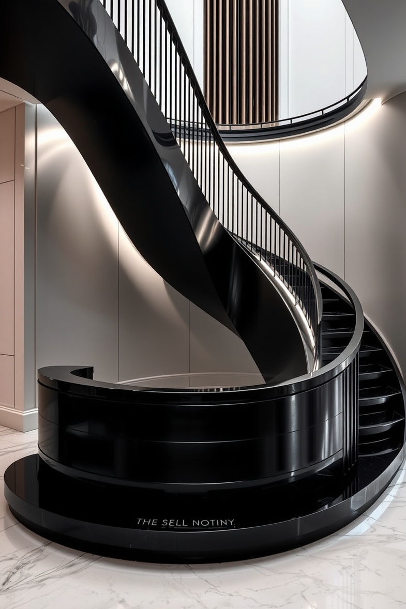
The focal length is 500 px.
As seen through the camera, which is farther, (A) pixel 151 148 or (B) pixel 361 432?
(B) pixel 361 432

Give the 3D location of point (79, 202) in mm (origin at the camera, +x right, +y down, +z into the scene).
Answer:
(-1521, -1254, 6132)

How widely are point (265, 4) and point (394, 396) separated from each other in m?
6.39

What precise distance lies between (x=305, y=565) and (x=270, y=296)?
2693mm

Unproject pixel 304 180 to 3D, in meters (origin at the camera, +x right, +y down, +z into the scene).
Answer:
(1.43, -1.73, 6.88)

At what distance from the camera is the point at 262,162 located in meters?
7.25

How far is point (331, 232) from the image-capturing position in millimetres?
6631

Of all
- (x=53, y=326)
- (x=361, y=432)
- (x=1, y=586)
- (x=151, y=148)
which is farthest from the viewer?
(x=53, y=326)

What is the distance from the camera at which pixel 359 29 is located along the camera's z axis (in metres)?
4.32

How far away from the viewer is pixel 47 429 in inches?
137

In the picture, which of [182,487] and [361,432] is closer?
[182,487]

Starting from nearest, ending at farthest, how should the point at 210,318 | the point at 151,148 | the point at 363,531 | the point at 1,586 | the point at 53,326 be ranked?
1. the point at 1,586
2. the point at 363,531
3. the point at 151,148
4. the point at 53,326
5. the point at 210,318

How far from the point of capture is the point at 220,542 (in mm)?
2726

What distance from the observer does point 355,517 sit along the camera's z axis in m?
3.29

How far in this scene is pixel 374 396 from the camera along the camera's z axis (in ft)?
17.3

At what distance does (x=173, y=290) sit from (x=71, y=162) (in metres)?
2.28

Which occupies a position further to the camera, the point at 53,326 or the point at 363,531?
the point at 53,326

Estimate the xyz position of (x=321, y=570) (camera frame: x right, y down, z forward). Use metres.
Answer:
(0.63, 1.41, 2.67)

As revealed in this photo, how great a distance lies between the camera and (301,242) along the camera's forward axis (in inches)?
273

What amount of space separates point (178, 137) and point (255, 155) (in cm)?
297

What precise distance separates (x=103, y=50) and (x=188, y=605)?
323 cm

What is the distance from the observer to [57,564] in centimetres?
275

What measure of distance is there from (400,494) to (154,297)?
433 cm
